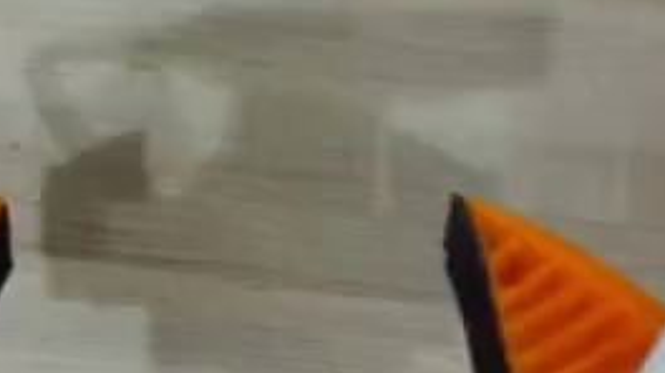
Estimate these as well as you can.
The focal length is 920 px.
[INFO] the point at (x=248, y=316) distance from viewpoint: 15.4 inches
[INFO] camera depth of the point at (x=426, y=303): 16.0 inches
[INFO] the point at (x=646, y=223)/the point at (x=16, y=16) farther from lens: the point at (x=646, y=223)
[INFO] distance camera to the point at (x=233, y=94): 15.1 inches
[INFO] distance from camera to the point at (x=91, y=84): 14.6 inches
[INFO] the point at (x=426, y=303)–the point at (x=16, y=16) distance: 8.3 inches
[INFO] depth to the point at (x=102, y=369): 15.0 inches
